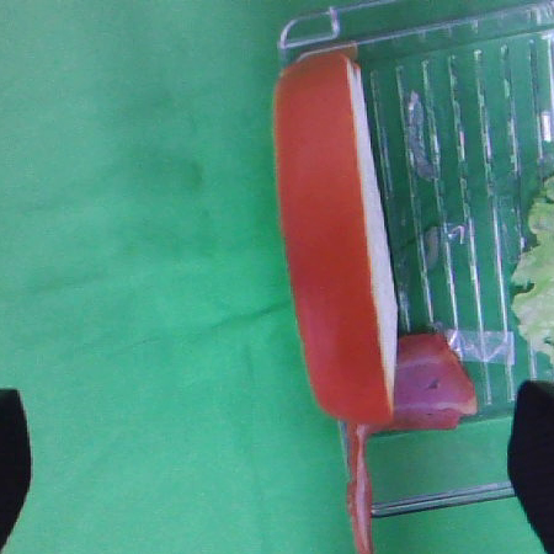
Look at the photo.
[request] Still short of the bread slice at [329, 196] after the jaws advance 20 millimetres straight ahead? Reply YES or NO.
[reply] YES
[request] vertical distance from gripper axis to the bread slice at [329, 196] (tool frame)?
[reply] Should be 38 millimetres up.
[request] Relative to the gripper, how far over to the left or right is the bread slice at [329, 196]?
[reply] 15 millimetres to the right or so.
